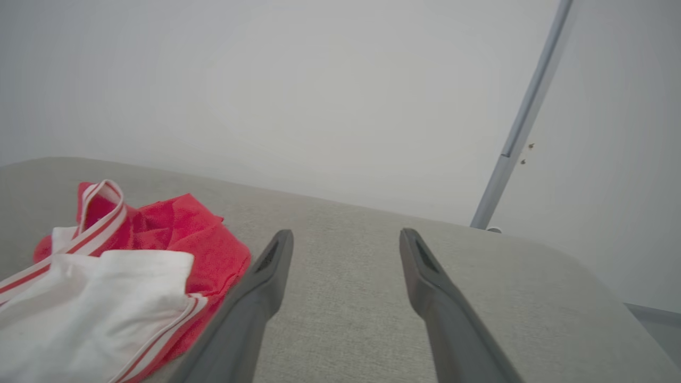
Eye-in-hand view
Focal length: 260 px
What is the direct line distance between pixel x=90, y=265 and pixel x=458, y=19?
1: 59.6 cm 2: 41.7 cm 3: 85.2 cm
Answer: 1
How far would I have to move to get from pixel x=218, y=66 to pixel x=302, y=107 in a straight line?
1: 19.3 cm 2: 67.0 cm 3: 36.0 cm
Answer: 1
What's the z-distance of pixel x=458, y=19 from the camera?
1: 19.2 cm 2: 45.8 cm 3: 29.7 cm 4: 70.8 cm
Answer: 2
